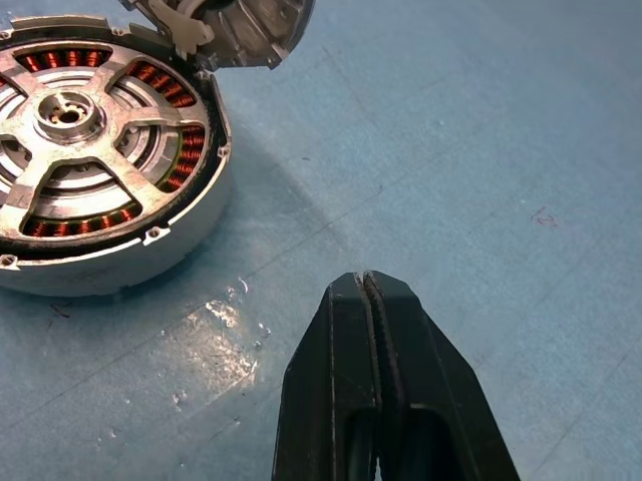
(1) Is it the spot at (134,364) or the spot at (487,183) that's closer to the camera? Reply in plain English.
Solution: The spot at (134,364) is closest.
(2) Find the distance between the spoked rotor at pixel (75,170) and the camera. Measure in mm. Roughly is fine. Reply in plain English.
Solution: Roughly 120 mm.
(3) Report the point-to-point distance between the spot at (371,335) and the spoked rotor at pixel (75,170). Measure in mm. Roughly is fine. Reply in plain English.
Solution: Roughly 104 mm.
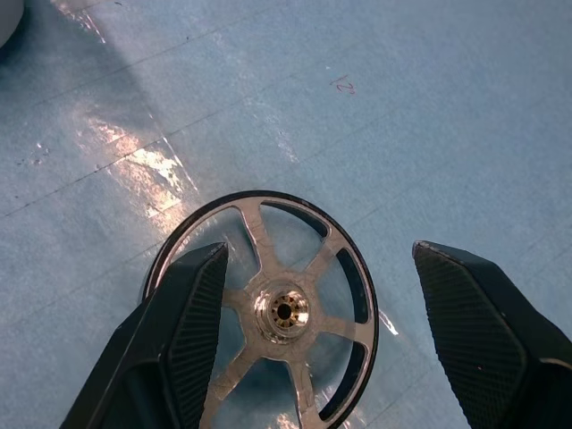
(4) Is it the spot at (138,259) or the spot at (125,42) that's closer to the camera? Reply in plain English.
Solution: The spot at (138,259) is closest.
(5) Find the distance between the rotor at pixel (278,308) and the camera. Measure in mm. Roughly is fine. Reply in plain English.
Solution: Roughly 120 mm.
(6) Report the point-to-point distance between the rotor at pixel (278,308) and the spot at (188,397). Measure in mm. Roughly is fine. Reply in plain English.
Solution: Roughly 54 mm.
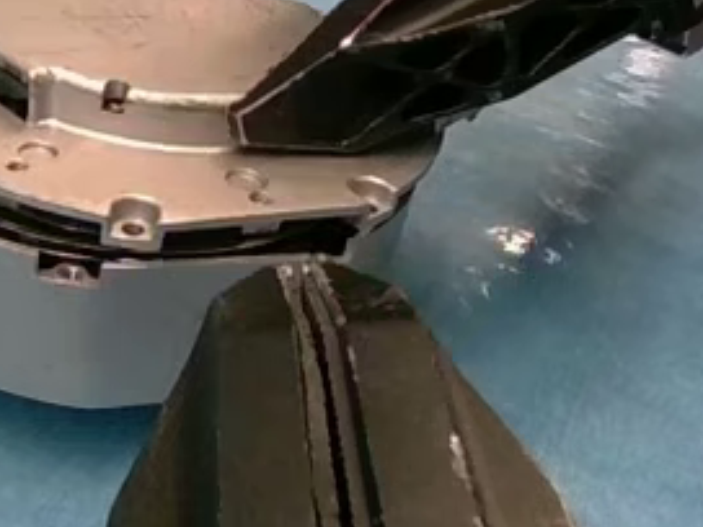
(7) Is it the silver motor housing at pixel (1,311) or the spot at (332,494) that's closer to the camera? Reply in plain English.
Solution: The spot at (332,494) is closest.
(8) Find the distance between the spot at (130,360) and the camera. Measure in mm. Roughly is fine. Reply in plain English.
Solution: Roughly 126 mm.
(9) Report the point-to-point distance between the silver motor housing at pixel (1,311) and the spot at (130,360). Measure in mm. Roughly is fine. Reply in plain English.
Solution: Roughly 17 mm.
